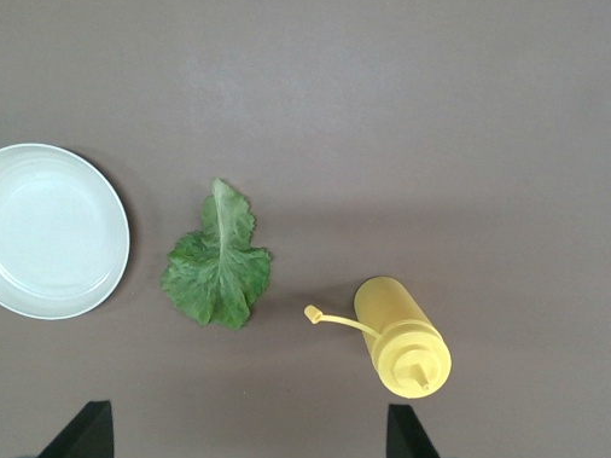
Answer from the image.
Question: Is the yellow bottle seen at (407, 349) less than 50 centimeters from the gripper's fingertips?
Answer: yes

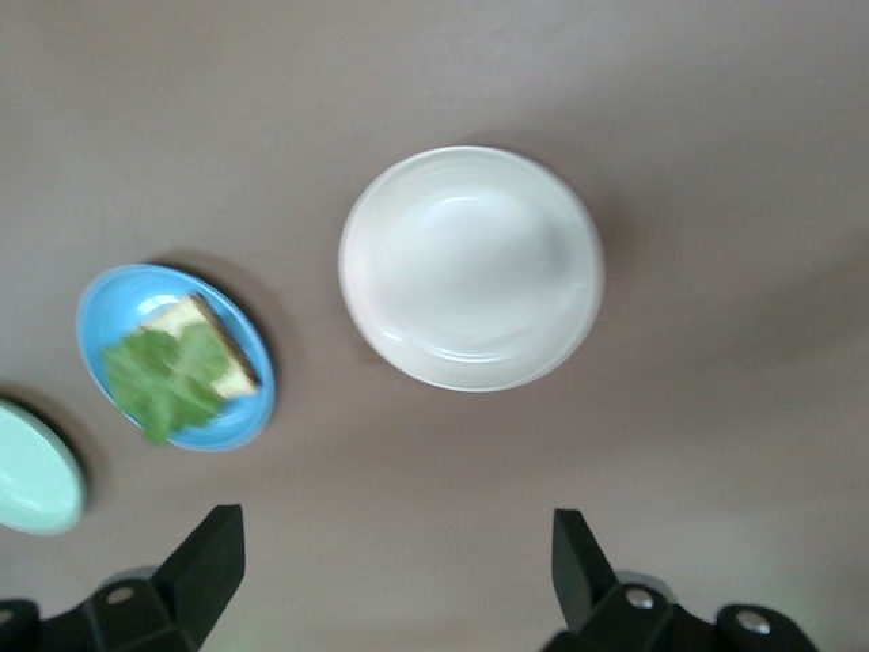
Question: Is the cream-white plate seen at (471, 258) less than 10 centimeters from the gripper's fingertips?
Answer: no

